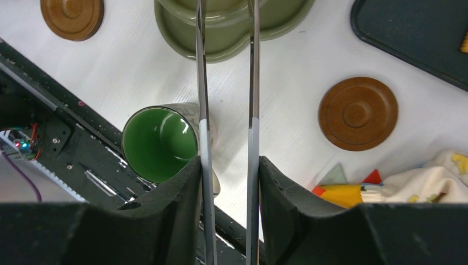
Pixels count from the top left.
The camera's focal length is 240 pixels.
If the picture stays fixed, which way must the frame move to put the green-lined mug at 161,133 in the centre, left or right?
Left
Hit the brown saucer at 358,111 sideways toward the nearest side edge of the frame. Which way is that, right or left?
Right
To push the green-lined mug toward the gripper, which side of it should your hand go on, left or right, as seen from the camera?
Left
